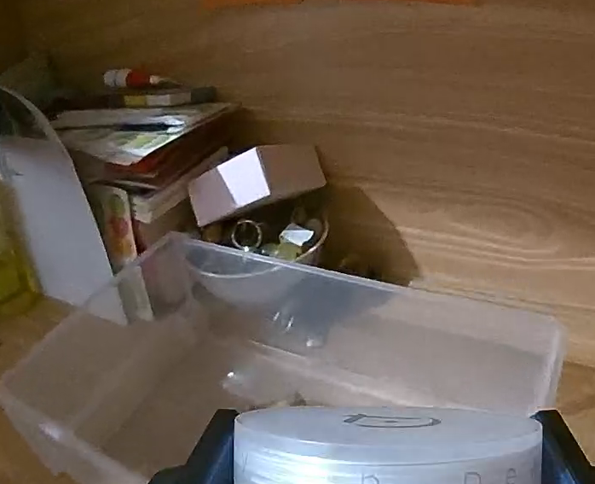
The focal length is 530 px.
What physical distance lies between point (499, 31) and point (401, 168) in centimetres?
12.2

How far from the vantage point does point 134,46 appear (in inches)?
16.94

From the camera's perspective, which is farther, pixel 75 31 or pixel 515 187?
pixel 75 31

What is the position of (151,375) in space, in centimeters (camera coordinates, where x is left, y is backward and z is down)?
(10.1, -34.1, 8.7)

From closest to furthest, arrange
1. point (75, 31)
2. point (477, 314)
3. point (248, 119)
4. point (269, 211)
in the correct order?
point (477, 314)
point (269, 211)
point (248, 119)
point (75, 31)

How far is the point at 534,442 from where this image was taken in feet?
0.279

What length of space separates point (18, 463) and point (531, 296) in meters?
0.382

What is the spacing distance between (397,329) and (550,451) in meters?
0.203

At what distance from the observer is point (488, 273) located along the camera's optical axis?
37.0cm

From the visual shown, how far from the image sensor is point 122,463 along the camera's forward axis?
0.287m

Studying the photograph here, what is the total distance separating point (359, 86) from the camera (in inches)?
13.88

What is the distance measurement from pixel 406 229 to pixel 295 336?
0.119 m

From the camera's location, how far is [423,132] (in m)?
0.345

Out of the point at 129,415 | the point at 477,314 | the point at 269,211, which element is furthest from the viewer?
the point at 269,211

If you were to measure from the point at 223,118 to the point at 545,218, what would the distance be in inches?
9.74

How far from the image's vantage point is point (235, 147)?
42.9 centimetres

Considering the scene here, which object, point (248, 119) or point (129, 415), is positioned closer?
point (129, 415)

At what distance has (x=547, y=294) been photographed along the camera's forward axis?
0.352 meters

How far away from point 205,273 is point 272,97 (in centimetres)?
14.1

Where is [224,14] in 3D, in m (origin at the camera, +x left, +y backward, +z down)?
(0.060, -0.374, -0.173)

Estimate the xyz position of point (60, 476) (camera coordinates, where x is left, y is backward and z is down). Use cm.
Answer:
(15.3, -28.2, 13.9)

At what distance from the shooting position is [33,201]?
397mm

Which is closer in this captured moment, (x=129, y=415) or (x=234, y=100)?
(x=129, y=415)
